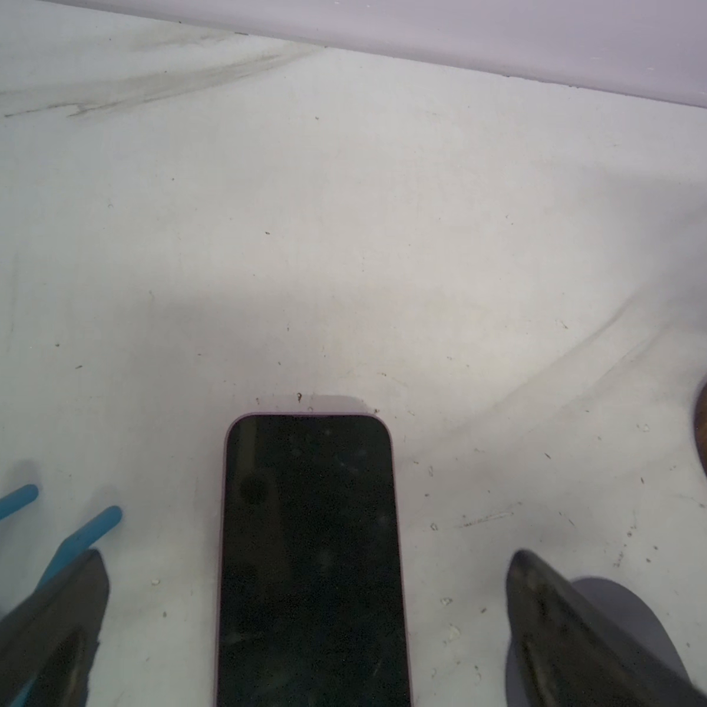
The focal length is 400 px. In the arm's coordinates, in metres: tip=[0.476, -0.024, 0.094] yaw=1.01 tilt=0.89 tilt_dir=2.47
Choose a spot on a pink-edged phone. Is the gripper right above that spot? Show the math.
Pink-edged phone: at (309, 613)
Where the gripper would land: (290, 557)
Offset right in the picture ≈ 0.008 m
Offset up in the picture ≈ -0.018 m
Picture right, in the arm's axes = (cos(yaw), sin(yaw)) = (cos(1.01), sin(1.01)) = (0.532, 0.847)
Picture up, in the arm's axes = (-sin(yaw), cos(yaw)) = (-0.847, 0.532)
Move = offset right × picture right + offset up × picture up = 0.008 × (0.532, 0.847) + (-0.018) × (-0.847, 0.532) = (0.020, -0.003) m
Goal = tip + move = (0.476, -0.024) + (0.020, -0.003) = (0.496, -0.027) m
Distance to move = √(0.020² + (-0.003)²) = 0.02022 m
Lined up (within 0.02 m)? 0.02022 ≥ 0.02, so no
